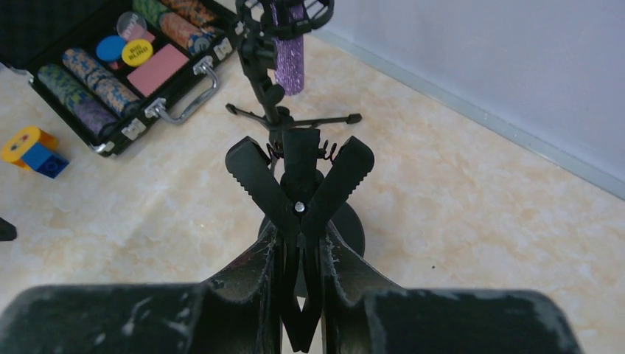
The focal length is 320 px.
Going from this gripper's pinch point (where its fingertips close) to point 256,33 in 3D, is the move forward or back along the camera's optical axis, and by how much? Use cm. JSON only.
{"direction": "forward", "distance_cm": 13.2}

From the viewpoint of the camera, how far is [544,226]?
38.1 centimetres

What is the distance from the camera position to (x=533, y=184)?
401 mm

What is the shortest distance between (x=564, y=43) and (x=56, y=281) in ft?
2.175

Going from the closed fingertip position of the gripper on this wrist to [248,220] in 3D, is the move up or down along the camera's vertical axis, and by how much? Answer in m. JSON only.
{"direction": "down", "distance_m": 0.034}

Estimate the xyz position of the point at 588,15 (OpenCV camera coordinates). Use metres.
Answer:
(0.257, -0.153, 0.294)

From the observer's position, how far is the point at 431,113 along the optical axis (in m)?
0.451

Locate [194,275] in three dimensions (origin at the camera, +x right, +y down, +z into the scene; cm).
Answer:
(-14.9, 12.1, 39.9)

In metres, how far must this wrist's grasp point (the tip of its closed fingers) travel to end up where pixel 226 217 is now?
0.297

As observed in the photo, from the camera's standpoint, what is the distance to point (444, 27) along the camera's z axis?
1.319 feet

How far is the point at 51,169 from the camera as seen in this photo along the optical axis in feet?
1.507

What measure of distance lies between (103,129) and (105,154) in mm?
35

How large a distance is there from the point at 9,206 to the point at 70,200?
95 mm

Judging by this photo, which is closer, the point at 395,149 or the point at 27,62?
the point at 395,149

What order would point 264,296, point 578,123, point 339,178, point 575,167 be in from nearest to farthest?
point 264,296
point 339,178
point 578,123
point 575,167

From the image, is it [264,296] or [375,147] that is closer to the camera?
[264,296]

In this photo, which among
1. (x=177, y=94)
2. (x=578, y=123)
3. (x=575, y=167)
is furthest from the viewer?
(x=177, y=94)

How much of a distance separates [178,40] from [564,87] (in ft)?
1.748

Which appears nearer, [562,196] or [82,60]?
[562,196]

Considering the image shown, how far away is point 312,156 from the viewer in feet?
0.399

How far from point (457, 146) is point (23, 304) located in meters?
0.460

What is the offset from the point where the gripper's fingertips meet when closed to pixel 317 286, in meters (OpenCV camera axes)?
(0.006, 0.017, -0.039)

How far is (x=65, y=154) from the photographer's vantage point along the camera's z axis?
0.485 metres

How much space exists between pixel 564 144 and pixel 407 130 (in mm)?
207

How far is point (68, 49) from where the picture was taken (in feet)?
1.687

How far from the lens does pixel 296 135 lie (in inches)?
4.73

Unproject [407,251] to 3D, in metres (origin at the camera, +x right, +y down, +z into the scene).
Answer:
(0.115, 0.088, 0.385)
